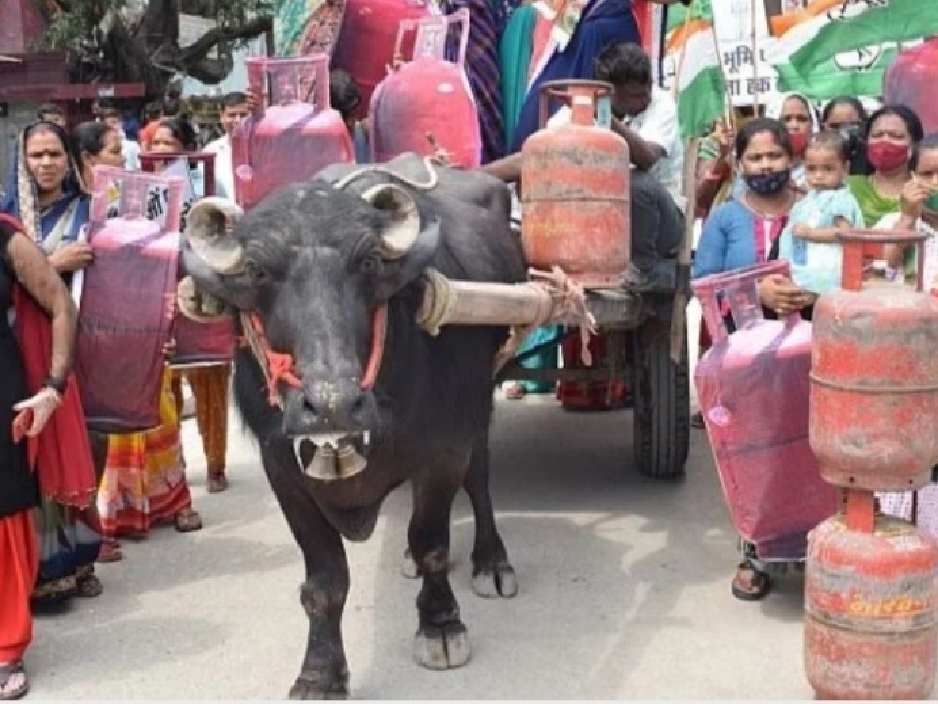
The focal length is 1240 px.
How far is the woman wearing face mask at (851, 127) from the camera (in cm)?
539.1
